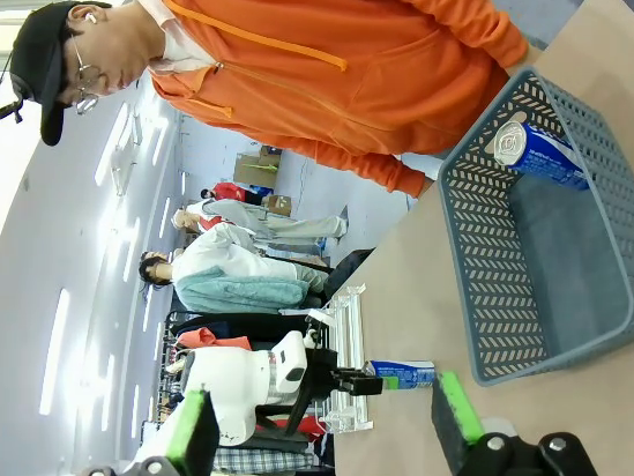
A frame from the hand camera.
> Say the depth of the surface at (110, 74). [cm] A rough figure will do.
55 cm
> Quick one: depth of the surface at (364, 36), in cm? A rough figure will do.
56 cm
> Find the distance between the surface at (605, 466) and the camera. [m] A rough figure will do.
0.39 m
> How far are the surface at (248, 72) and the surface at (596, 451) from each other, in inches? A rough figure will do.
29 in
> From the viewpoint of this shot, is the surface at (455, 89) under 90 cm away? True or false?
True
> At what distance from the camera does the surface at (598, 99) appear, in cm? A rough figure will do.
51 cm
